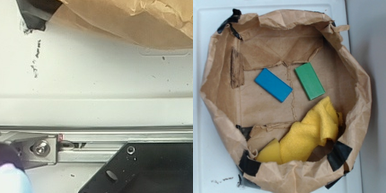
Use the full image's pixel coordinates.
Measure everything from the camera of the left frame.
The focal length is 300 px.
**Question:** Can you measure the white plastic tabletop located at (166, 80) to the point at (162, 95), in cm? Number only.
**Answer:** 1.5

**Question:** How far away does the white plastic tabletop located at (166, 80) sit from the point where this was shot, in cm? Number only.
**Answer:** 27.4

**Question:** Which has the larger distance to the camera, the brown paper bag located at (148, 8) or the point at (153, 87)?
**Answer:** point at (153, 87)

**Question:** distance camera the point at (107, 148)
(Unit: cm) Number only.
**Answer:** 28.4

